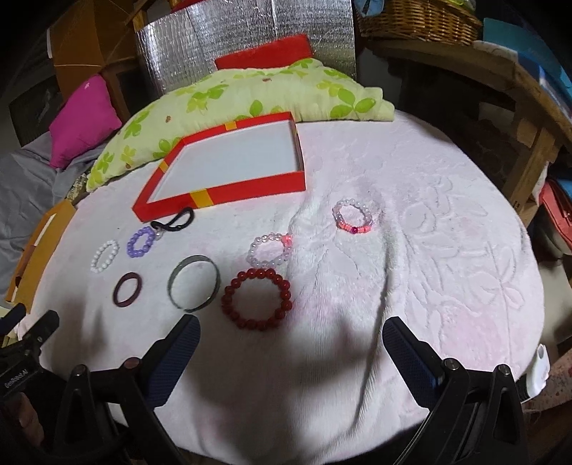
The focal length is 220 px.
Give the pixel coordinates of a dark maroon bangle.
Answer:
(127,288)

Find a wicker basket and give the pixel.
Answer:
(418, 18)

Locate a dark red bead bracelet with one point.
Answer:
(256, 298)

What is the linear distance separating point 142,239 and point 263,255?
0.20m

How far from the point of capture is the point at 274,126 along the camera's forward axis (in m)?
0.42

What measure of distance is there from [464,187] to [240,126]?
1.533 ft

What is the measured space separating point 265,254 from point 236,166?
19.3 centimetres

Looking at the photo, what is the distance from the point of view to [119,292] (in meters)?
0.22

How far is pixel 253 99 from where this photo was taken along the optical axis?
0.40 m

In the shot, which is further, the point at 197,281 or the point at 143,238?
the point at 143,238

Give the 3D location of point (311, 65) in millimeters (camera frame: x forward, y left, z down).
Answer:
(546, -74, -636)

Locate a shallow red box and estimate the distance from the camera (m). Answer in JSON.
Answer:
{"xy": [250, 187], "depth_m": 0.267}

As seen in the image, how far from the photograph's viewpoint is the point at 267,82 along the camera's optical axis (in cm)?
38.6

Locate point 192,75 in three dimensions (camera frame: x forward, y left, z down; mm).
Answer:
(723, 466, -852)

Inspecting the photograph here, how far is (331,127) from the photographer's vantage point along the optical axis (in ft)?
1.36

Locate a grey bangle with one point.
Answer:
(193, 282)

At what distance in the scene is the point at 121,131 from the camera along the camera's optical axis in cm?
46.0

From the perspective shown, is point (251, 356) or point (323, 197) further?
point (323, 197)

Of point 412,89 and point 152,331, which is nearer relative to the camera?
point 152,331

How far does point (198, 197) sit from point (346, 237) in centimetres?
19.4

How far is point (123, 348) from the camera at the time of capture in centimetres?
17.6

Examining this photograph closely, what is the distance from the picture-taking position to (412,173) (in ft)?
0.95
